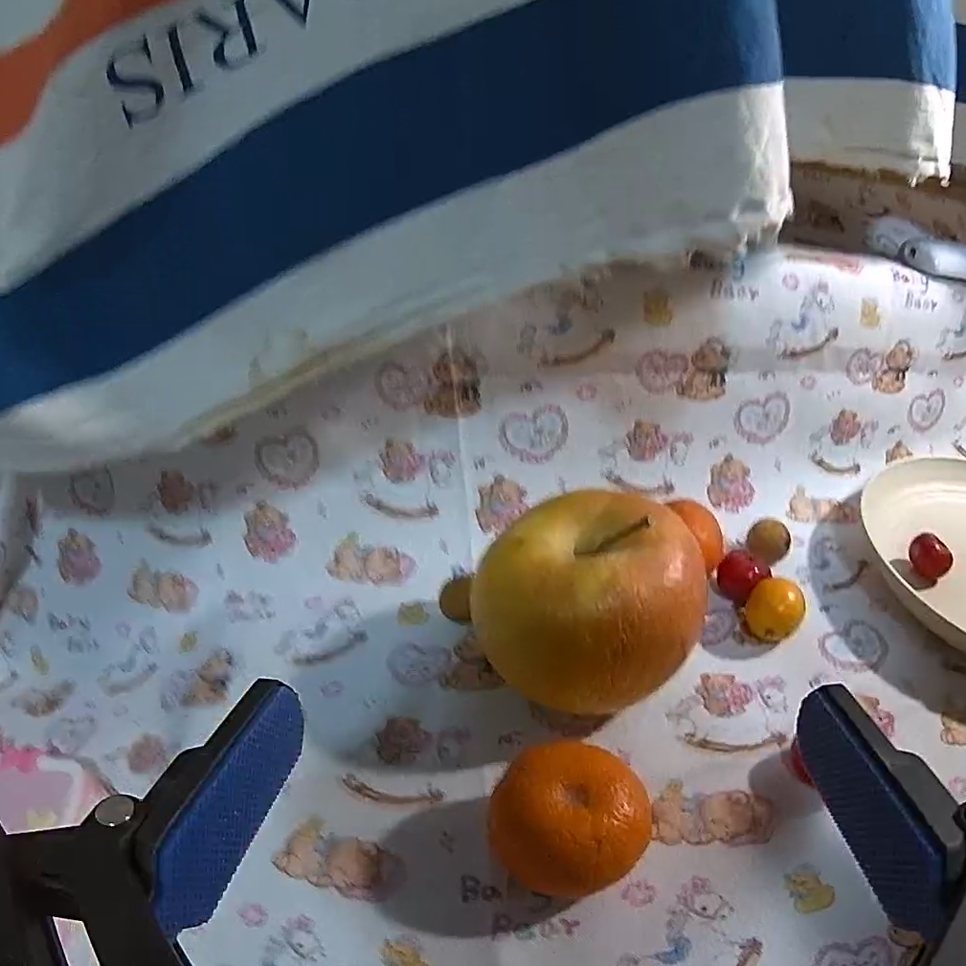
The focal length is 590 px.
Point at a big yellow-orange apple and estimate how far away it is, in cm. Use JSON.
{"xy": [590, 601], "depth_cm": 18.2}
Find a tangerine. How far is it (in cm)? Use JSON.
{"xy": [571, 817], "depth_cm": 14.8}
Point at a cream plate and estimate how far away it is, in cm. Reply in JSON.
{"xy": [923, 613], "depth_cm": 22.0}
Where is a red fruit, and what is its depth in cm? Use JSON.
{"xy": [930, 555], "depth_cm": 25.4}
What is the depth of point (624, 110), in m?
0.15
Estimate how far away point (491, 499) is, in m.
0.32
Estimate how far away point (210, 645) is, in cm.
26.2
